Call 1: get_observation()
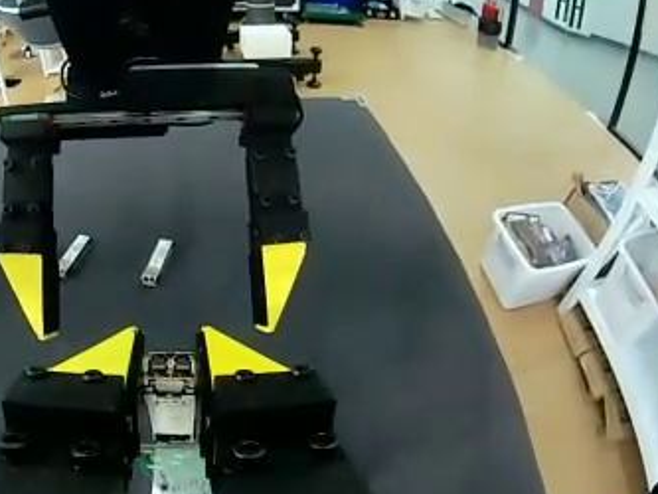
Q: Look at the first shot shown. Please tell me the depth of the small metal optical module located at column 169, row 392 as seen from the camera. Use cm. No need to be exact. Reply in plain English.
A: About 10 centimeters.
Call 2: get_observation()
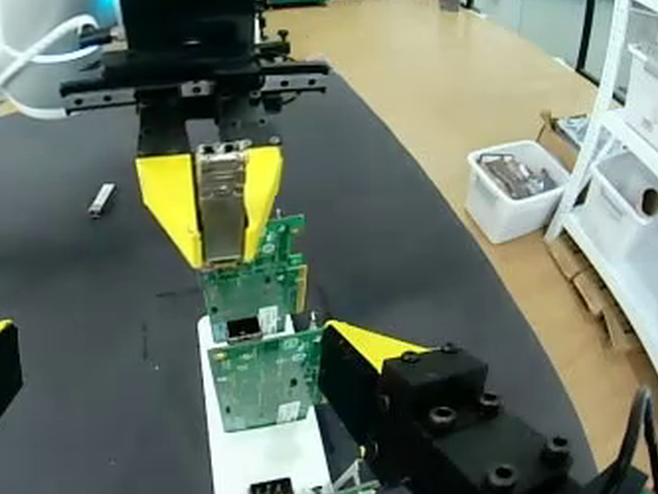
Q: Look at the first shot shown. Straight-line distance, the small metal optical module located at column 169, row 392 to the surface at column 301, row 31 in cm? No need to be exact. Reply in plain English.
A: It comes to 338 centimeters.
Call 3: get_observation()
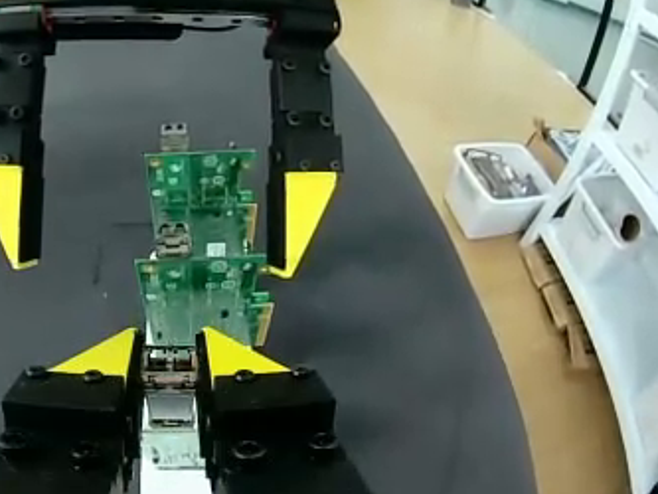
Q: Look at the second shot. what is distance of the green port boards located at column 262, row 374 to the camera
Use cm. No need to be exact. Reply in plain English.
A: I'd estimate 20 centimeters.
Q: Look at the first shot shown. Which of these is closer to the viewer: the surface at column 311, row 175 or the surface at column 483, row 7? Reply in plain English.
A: The surface at column 311, row 175 is the nearer one.
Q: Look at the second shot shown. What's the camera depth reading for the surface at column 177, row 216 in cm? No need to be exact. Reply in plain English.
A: Depth: 14 centimeters.
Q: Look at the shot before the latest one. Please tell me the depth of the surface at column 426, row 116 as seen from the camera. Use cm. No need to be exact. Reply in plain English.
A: The camera is 205 centimeters from the surface at column 426, row 116.
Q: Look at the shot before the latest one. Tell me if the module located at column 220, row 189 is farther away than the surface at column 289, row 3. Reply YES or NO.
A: NO.
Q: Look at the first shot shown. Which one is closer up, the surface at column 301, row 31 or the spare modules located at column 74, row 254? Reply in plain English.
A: Closer: the spare modules located at column 74, row 254
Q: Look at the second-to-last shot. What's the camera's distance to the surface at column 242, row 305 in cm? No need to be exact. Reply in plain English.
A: Roughly 28 centimeters from the viewpoint.
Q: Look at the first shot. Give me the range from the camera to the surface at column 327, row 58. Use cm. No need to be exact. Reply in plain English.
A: Its depth is about 264 centimeters.
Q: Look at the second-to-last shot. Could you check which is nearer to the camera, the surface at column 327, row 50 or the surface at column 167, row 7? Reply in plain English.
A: Going with the surface at column 167, row 7.
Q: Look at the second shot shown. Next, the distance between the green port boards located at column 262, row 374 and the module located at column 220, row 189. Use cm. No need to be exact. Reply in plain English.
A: 12 centimeters
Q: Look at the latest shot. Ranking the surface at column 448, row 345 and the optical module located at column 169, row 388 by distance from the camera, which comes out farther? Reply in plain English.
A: The farther one is the surface at column 448, row 345.
